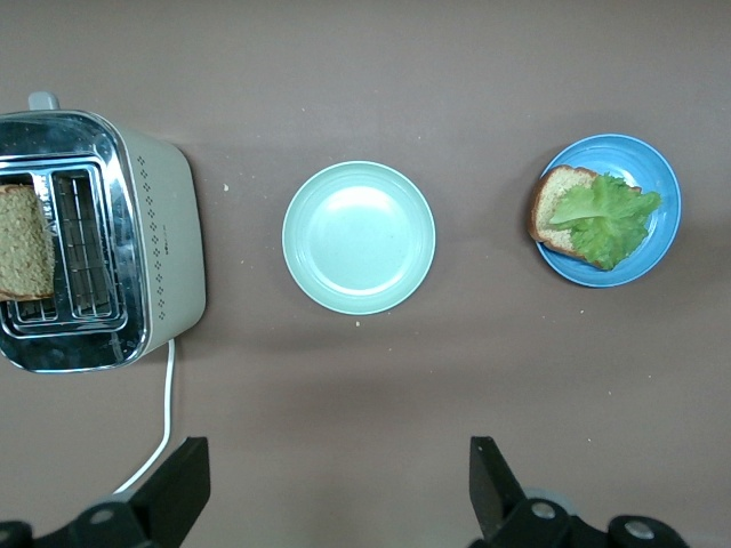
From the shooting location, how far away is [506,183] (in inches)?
23.13

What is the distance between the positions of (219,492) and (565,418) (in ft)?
1.69

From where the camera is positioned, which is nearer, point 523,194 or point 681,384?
point 523,194

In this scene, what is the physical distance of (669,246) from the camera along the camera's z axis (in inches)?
22.66

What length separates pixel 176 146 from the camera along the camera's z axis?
0.57 meters

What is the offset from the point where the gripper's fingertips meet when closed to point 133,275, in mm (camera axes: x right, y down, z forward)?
(-214, -65, 254)

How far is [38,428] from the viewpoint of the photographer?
62.4 centimetres

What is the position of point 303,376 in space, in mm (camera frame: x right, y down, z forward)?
(-92, 136, 620)

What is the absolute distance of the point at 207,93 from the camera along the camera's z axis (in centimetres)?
56.6

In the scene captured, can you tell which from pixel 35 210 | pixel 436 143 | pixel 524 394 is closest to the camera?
pixel 35 210

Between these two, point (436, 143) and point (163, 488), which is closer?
point (163, 488)

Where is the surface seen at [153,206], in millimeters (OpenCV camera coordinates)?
(-219, -74, 448)

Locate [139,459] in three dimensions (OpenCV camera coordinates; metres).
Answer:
(-0.330, 0.261, 0.632)

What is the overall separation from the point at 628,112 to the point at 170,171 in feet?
1.90

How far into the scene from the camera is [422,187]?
0.59m

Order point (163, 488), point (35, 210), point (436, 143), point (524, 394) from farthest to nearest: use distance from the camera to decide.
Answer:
point (524, 394) → point (436, 143) → point (35, 210) → point (163, 488)

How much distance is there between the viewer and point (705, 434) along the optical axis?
639 mm

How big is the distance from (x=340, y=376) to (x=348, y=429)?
8.1 cm

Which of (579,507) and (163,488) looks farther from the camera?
(579,507)

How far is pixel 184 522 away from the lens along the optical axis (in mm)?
131

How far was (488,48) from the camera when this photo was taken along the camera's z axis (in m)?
0.56

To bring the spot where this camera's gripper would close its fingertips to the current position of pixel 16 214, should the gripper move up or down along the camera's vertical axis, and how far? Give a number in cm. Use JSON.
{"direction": "up", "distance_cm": 12.2}

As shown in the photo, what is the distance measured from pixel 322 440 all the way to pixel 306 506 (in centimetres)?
10.7

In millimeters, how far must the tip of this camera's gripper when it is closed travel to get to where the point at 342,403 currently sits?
476

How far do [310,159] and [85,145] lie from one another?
258 millimetres

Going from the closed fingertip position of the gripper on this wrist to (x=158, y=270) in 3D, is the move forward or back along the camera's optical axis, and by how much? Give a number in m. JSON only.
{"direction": "forward", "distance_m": 0.284}

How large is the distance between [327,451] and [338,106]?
0.48 meters
